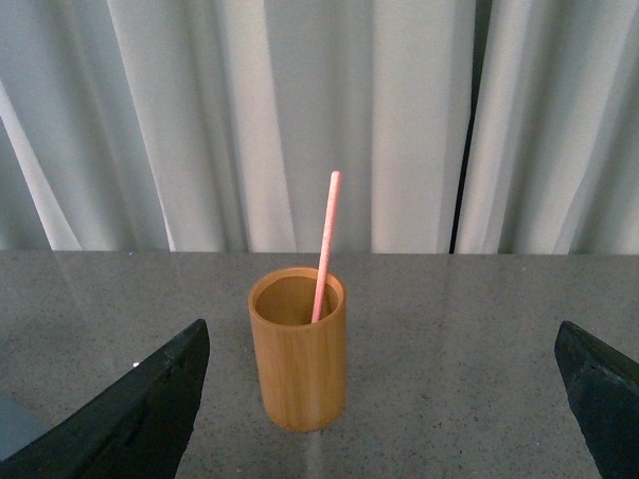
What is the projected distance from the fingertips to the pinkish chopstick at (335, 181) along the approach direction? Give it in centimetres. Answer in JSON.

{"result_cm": 26.0}

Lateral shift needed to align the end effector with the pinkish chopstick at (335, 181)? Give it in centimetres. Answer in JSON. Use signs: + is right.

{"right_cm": -1.3}

